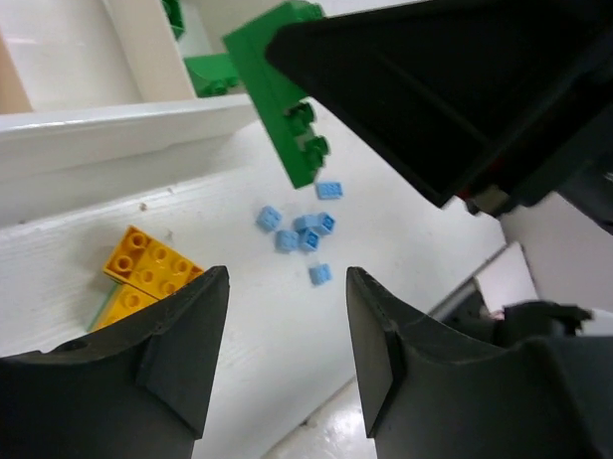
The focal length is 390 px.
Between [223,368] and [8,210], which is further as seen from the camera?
[223,368]

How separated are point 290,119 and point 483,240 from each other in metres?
0.54

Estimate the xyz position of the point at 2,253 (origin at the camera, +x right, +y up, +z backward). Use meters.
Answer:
(-0.169, -0.014, -0.215)

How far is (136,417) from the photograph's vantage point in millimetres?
68

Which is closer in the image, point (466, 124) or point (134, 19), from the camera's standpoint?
point (466, 124)

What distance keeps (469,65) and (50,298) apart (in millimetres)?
244

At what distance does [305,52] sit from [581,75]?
80mm

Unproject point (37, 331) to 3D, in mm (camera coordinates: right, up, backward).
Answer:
(-153, -58, -218)

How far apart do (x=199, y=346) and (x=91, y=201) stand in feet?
0.61

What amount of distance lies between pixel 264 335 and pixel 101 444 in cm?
25.8

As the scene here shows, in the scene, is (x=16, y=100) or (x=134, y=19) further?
(x=134, y=19)

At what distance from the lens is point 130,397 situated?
65 mm

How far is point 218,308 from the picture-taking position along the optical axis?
0.13m

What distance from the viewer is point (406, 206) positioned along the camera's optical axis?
48.1cm

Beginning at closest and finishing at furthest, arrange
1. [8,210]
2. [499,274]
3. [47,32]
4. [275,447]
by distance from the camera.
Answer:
[8,210], [47,32], [275,447], [499,274]

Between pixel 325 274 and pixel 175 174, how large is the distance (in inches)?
6.30

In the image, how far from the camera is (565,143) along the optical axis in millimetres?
113

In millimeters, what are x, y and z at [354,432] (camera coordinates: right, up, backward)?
(44, -187, -354)

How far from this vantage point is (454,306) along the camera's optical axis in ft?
1.65

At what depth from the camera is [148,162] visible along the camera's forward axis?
280 mm

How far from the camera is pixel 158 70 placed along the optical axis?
0.25m

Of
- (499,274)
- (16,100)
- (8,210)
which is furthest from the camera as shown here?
(499,274)

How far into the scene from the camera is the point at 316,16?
0.14 metres
